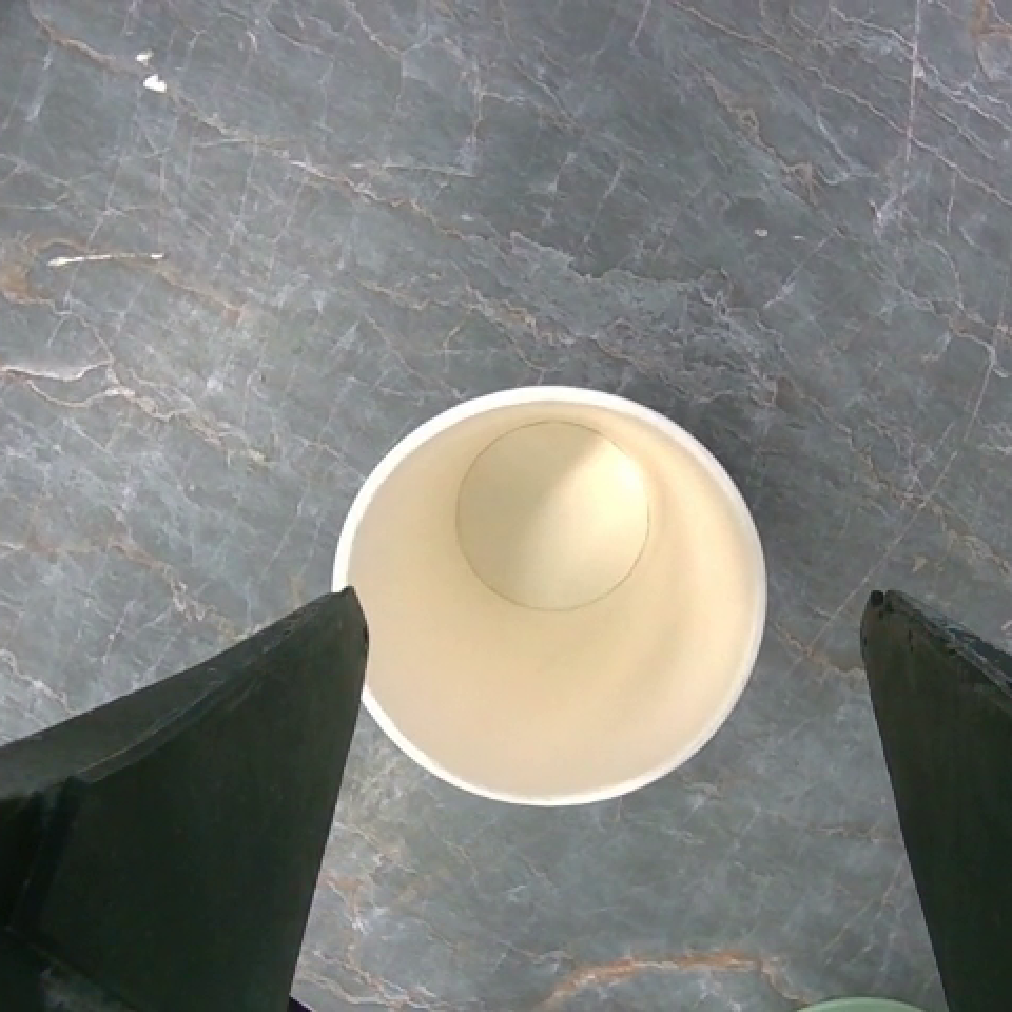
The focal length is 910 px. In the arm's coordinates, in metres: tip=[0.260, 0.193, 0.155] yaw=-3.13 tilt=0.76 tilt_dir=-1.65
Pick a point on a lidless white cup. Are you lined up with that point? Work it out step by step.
Lidless white cup: pixel (549, 557)
Where the gripper would land if it went straight down: (579, 502)
Offset right in the picture ≈ -0.010 m
Offset up in the picture ≈ -0.018 m
Picture right, in the arm's axes = (cos(yaw), sin(yaw)) = (cos(-3.13), sin(-3.13)) = (-1.000, -0.012)
Picture up, in the arm's axes = (-sin(yaw), cos(yaw)) = (0.012, -1.000)
Move = offset right × picture right + offset up × picture up = -0.010 × (-1.000, -0.012) + (-0.018) × (0.012, -1.000) = (0.010, 0.018) m
Target = tip + move = (0.260, 0.193) + (0.010, 0.018) = (0.270, 0.211) m
Distance to move = √(0.010² + 0.018²) = 0.021 m
Lined up (within 0.02 m)? 0.021 ≥ 0.02, so no
